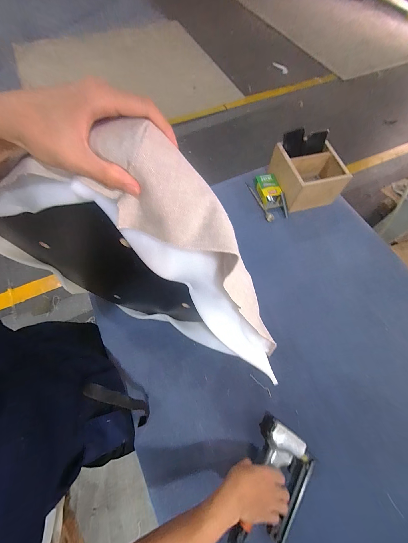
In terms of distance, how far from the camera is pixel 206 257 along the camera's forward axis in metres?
0.304

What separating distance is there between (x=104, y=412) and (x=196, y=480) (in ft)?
0.934

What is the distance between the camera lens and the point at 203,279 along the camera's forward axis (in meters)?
0.351

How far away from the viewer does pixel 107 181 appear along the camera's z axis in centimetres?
20.9

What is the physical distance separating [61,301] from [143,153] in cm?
160.1

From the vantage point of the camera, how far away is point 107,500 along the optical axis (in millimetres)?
1050

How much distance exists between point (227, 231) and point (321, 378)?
565 mm

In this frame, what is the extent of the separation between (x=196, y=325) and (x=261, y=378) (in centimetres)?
22.6

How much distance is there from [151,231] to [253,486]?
20.15 inches

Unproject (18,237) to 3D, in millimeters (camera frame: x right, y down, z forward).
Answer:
(-393, -72, 466)

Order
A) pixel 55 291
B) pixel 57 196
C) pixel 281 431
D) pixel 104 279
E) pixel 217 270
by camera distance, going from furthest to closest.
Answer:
pixel 55 291 → pixel 104 279 → pixel 281 431 → pixel 217 270 → pixel 57 196

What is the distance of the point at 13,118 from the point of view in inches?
7.37

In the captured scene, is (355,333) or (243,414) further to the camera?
(355,333)

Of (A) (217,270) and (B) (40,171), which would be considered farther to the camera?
(A) (217,270)

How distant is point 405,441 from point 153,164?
33.43 inches

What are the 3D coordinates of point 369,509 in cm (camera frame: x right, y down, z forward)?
(37.6, 54.4, 50.2)

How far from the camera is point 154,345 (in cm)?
65.2

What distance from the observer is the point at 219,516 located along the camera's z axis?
362 mm

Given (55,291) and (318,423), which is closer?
(318,423)

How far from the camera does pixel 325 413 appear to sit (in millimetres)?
550

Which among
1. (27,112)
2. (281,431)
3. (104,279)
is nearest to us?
(27,112)

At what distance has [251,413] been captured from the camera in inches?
22.24

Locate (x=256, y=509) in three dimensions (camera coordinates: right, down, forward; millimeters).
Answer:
(97, 443, 409)
